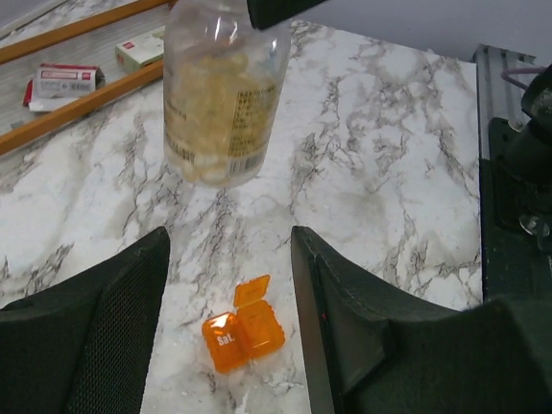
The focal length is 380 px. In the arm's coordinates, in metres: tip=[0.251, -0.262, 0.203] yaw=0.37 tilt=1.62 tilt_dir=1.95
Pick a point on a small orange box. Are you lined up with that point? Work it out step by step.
Small orange box: at (239, 337)
Going straight down, the gripper lands at: (226, 371)
Offset right in the picture ≈ 0.010 m
Offset up in the picture ≈ 0.022 m
Picture right, in the arm's axes = (cos(yaw), sin(yaw)) = (cos(0.37), sin(0.37)) = (0.932, 0.362)
Picture up, in the arm's axes = (-sin(yaw), cos(yaw)) = (-0.362, 0.932)
Move = offset right × picture right + offset up × picture up = 0.010 × (0.932, 0.362) + 0.022 × (-0.362, 0.932) = (0.001, 0.024) m
Goal = tip + move = (0.251, -0.262) + (0.001, 0.024) = (0.252, -0.238) m
Length of the move = √(0.001² + 0.024²) = 0.024 m
Lined up (within 0.02 m)? 0.024 ≥ 0.02, so no
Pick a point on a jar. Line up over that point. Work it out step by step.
Jar: at (224, 67)
Going straight down, the gripper lands at: (226, 371)
Offset right in the picture ≈ -0.003 m
Offset up in the picture ≈ 0.037 m
Picture right, in the arm's axes = (cos(yaw), sin(yaw)) = (cos(0.37), sin(0.37)) = (0.932, 0.362)
Picture up, in the arm's axes = (-sin(yaw), cos(yaw)) = (-0.362, 0.932)
Move = offset right × picture right + offset up × picture up = -0.003 × (0.932, 0.362) + 0.037 × (-0.362, 0.932) = (-0.016, 0.033) m
Goal = tip + move = (0.251, -0.262) + (-0.016, 0.033) = (0.235, -0.229) m
Length of the move = √((-0.016)² + 0.033²) = 0.037 m
Lined up already (within 0.02 m)? 0.037 ≥ 0.02, so no
